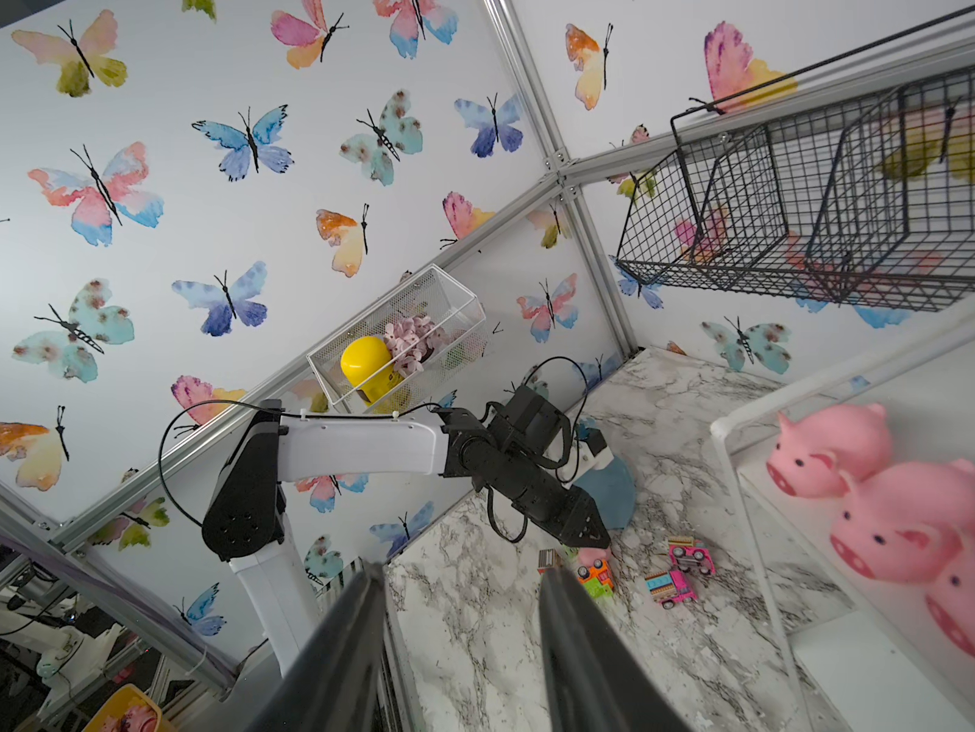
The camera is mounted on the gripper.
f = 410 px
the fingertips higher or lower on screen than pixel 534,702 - Higher.
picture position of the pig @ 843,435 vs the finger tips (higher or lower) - Higher.
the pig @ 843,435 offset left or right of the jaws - Right 16.9 cm.
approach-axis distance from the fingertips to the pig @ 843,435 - 8.4 cm.
